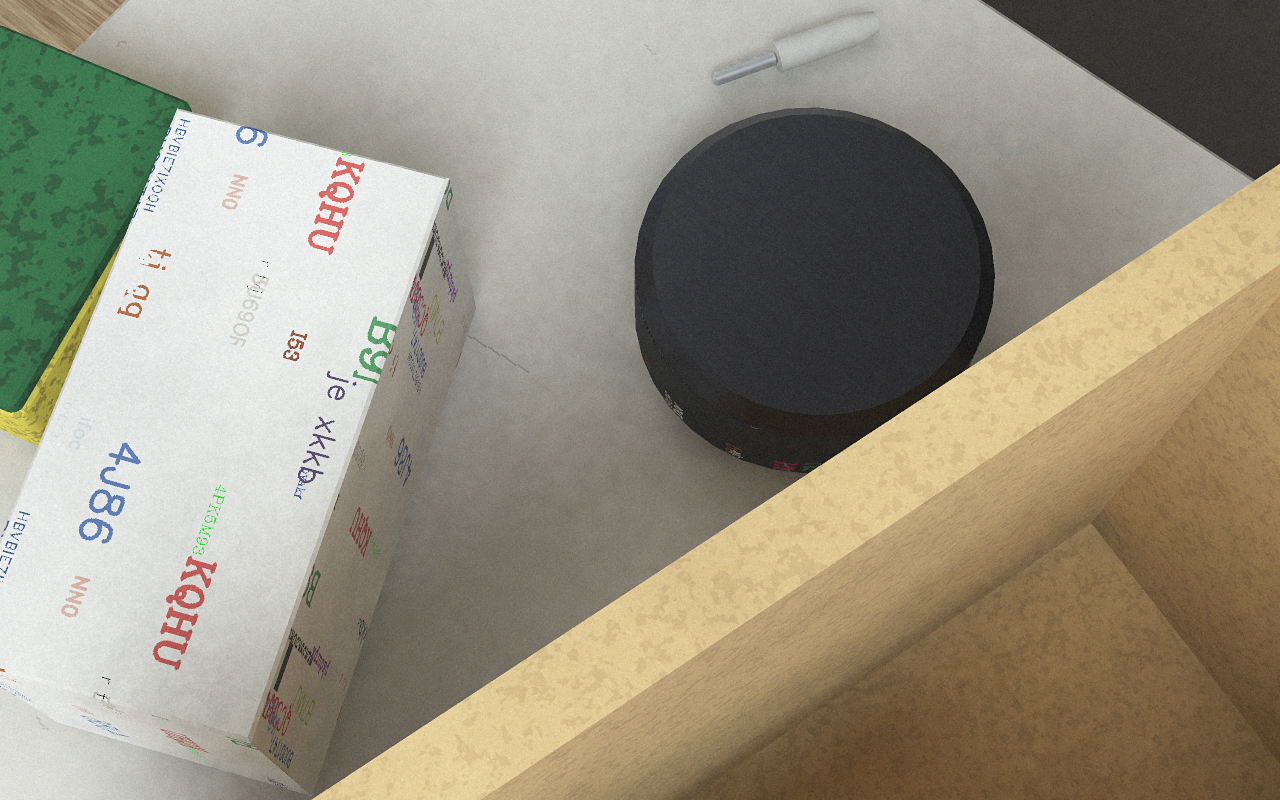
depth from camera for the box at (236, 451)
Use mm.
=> About 380 mm.
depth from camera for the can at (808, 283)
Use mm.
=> About 436 mm.
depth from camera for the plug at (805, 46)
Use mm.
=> About 488 mm.
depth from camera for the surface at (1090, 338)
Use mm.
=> About 286 mm.
